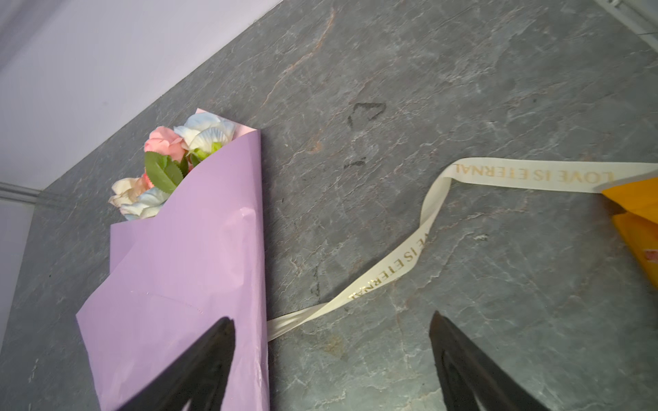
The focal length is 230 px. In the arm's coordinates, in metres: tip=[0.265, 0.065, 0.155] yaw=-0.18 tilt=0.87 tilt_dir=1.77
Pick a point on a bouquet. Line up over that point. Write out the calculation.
Bouquet: at (181, 280)
Going straight down, the gripper lands at: (391, 301)
Error right in the picture ≈ -0.233 m
Error up in the picture ≈ 0.019 m
Picture right, in the arm's axes = (cos(yaw), sin(yaw)) = (cos(-0.18), sin(-0.18)) = (0.984, -0.179)
Picture up, in the arm's axes = (-sin(yaw), cos(yaw)) = (0.179, 0.984)
Move = error right * picture right + error up * picture up = -0.233 * (0.984, -0.179) + 0.019 * (0.179, 0.984) = (-0.226, 0.060) m
Target = tip + move = (0.265, 0.065) + (-0.226, 0.060) = (0.039, 0.125) m
Length of the move = sqrt((-0.226)^2 + 0.060^2) = 0.234 m
Lined up before moving (within 0.02 m)? 0.234 >= 0.02, so no
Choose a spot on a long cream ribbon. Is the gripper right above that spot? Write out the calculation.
Long cream ribbon: at (556, 176)
Going straight down, the gripper lands at: (391, 301)
Error right in the picture ≈ 0.145 m
Error up in the picture ≈ 0.096 m
Picture right, in the arm's axes = (cos(yaw), sin(yaw)) = (cos(-0.18), sin(-0.18)) = (0.984, -0.179)
Picture up, in the arm's axes = (-sin(yaw), cos(yaw)) = (0.179, 0.984)
Move = error right * picture right + error up * picture up = 0.145 * (0.984, -0.179) + 0.096 * (0.179, 0.984) = (0.160, 0.069) m
Target = tip + move = (0.265, 0.065) + (0.160, 0.069) = (0.425, 0.134) m
Length of the move = sqrt(0.160^2 + 0.069^2) = 0.174 m
Lined up (within 0.02 m)? 0.174 >= 0.02, so no
